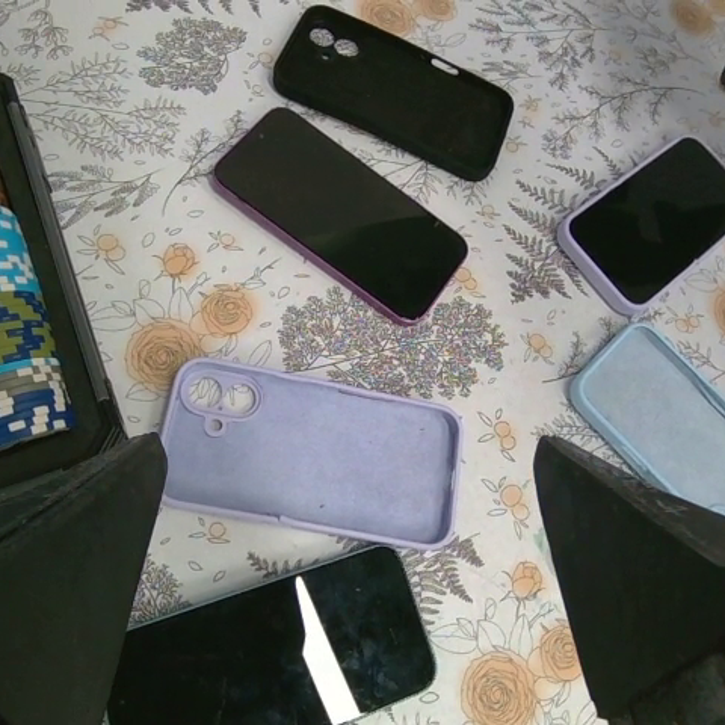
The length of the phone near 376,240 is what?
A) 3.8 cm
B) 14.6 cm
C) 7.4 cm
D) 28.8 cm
B)
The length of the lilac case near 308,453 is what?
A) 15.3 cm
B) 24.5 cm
A)
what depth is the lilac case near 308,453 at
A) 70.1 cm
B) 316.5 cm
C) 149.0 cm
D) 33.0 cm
D)
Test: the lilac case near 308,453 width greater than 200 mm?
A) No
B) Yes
A)
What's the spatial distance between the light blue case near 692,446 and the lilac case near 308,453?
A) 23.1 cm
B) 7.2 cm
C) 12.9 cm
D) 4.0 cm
A)
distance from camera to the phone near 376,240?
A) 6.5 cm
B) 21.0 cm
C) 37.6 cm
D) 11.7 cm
C)
